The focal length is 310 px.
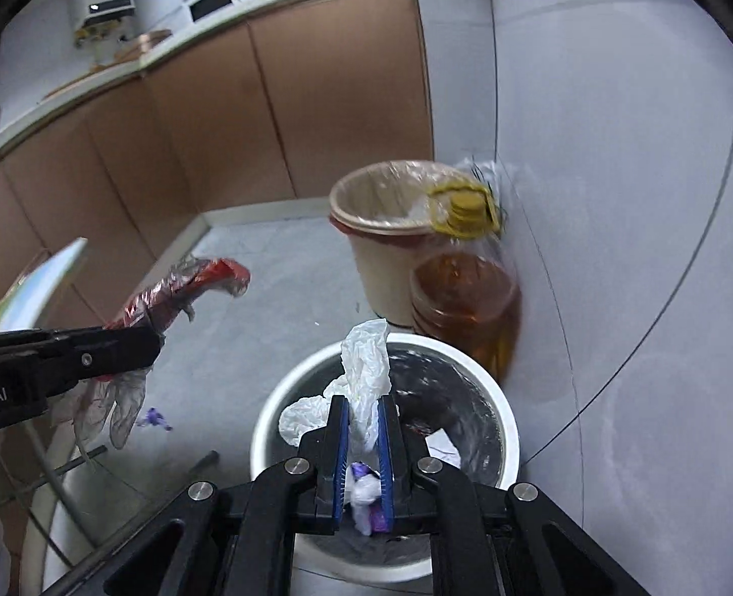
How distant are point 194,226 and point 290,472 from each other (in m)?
1.272

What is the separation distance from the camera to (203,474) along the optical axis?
0.485 metres

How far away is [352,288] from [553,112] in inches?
24.33

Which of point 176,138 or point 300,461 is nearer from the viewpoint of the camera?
point 300,461

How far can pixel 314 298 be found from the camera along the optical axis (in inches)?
31.03

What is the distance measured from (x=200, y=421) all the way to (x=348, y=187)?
23.16 inches

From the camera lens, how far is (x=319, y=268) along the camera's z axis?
0.871 m

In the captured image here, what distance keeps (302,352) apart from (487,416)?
1.569ft

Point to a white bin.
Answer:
[275, 411]

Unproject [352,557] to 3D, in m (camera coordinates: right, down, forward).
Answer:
(-0.011, 0.218, 0.196)

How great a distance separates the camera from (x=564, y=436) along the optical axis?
22.4 cm

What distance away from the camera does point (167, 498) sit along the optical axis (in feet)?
1.462

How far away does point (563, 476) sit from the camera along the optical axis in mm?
203

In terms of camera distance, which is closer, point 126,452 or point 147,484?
point 147,484

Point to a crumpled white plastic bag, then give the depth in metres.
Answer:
(363,381), 0.118 metres

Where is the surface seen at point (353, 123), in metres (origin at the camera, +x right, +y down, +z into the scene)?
(-0.034, -0.501, 0.793)

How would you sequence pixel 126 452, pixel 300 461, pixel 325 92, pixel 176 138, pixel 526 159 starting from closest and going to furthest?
1. pixel 300 461
2. pixel 526 159
3. pixel 126 452
4. pixel 325 92
5. pixel 176 138

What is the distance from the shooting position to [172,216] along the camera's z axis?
973 millimetres

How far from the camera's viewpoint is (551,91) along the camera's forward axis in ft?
0.802
